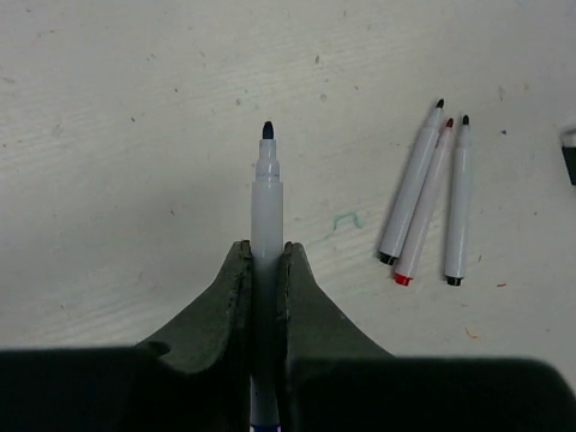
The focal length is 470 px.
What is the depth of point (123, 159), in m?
0.22
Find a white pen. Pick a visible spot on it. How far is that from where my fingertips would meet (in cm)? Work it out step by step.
Where the fingertips would meet: at (279, 251), depth ≈ 14.8 cm
White pen: at (406, 271), depth ≈ 23.6 cm
Ahead = object depth − fingertip depth = 23.6 − 14.8 = 8.8 cm
Right of the fingertips ≈ 5.9 cm
Down from the fingertips ≈ 2.5 cm
Straight-line distance = √(ahead² + right² + down²) = √(8.8² + 5.9² + 2.5²) = 10.9 cm
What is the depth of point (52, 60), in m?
0.21
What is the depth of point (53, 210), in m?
0.21
